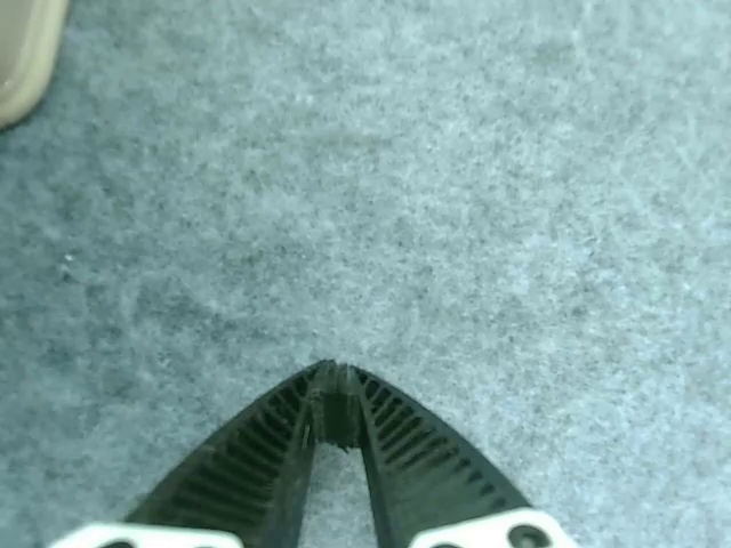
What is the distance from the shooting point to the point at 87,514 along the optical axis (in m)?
0.119

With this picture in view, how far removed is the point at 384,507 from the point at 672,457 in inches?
3.86

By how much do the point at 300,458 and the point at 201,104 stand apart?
0.291 feet

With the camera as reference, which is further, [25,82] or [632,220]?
[632,220]

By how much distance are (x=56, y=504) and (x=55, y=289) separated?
5.0cm

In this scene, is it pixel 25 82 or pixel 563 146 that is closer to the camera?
pixel 25 82

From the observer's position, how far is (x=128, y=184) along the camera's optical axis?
126 mm

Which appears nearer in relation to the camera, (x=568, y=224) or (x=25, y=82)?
(x=25, y=82)

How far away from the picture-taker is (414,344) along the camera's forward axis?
0.435ft

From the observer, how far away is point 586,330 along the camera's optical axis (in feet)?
0.456

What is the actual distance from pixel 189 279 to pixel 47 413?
44 mm

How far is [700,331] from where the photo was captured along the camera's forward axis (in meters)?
0.143

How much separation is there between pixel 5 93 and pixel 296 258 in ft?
0.248

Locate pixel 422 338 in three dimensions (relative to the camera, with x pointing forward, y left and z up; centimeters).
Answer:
(13.3, -1.2, -1.6)

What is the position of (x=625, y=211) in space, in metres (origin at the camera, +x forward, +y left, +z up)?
(0.143, -0.069, 0.017)

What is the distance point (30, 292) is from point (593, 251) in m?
0.142

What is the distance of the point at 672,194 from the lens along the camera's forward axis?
0.145 m

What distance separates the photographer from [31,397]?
0.120m

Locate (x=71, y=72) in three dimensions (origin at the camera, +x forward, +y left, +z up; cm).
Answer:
(12.6, 7.4, 4.9)

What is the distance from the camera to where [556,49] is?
0.142 m

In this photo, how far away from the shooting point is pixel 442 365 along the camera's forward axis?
0.437 feet
